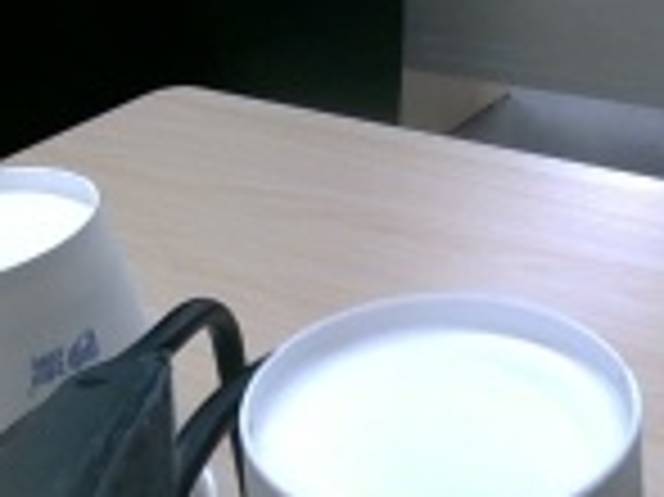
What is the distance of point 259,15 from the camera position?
1.284 meters

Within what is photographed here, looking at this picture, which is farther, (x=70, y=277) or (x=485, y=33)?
(x=485, y=33)

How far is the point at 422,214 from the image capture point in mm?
503

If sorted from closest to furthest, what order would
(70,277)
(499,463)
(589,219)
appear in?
1. (499,463)
2. (70,277)
3. (589,219)

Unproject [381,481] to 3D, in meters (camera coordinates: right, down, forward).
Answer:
(0.006, 0.029, 0.120)

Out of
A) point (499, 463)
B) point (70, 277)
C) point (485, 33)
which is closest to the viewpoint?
point (499, 463)

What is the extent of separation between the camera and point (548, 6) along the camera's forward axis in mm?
1706

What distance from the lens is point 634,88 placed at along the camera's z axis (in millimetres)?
1665

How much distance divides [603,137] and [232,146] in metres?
1.318

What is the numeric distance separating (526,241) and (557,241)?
0.015 m

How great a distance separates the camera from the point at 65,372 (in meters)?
0.183

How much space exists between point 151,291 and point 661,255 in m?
0.234

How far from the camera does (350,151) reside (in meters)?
0.582

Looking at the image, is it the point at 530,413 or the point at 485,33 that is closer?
the point at 530,413

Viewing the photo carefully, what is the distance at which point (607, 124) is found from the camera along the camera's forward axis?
70.25 inches

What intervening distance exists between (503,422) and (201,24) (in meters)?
1.139

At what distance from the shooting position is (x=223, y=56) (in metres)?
1.246

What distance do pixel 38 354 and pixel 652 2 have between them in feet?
5.132

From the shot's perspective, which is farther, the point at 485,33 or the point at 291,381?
the point at 485,33

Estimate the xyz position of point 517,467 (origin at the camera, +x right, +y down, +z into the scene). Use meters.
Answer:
(0.023, 0.027, 0.119)

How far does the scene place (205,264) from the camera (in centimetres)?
47.8

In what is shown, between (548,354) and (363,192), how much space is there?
395mm

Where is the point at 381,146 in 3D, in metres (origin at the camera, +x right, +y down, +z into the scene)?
(0.029, -0.058, 0.582)
